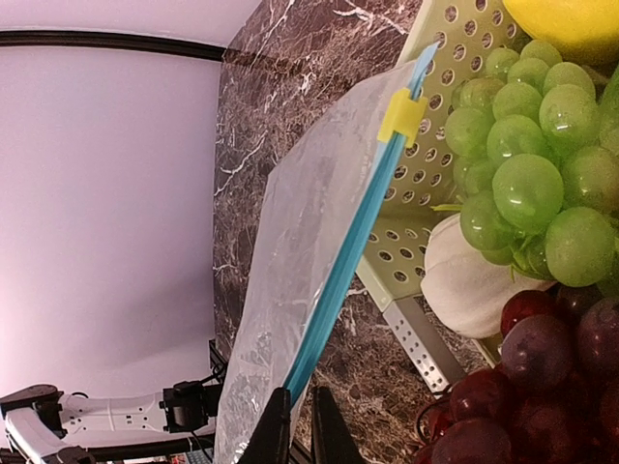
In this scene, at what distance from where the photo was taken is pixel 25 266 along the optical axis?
0.55 metres

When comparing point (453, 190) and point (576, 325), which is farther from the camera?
point (453, 190)

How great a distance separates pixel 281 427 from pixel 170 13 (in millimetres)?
767

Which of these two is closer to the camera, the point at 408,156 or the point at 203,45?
the point at 408,156

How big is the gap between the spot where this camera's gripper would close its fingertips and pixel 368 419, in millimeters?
225

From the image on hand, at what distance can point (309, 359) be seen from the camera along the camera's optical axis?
0.09m

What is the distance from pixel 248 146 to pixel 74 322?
0.54m

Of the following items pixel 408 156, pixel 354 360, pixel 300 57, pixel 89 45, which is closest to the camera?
pixel 408 156

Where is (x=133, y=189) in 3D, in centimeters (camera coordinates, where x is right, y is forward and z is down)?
(-37.1, 67.1, -9.5)

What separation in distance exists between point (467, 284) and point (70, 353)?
79.6 centimetres

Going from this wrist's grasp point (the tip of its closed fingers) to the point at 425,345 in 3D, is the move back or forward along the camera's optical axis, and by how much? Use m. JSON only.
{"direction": "forward", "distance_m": 0.034}

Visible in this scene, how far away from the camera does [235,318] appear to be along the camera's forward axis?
1.922ft

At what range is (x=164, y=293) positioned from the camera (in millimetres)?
705

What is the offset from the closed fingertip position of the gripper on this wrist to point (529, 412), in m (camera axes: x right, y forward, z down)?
(0.054, -0.036, -0.009)

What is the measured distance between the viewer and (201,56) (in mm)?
727

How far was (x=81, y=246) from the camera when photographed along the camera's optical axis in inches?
24.16

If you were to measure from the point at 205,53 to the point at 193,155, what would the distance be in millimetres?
265

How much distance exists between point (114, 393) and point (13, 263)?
380 millimetres

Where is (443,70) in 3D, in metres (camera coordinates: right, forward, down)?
(0.071, 0.141, -0.081)

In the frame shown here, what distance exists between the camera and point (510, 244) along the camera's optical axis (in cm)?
8.3

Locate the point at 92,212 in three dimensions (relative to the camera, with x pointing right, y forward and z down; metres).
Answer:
(-0.455, 0.626, -0.045)

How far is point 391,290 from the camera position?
0.487 ft

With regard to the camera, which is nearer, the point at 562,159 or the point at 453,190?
the point at 562,159

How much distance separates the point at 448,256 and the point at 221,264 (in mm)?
581

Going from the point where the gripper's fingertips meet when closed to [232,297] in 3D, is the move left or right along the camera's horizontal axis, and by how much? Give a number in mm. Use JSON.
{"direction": "left", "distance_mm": 127}

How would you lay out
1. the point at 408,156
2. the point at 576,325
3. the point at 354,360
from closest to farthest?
the point at 576,325 < the point at 408,156 < the point at 354,360

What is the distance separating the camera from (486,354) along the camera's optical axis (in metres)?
0.13
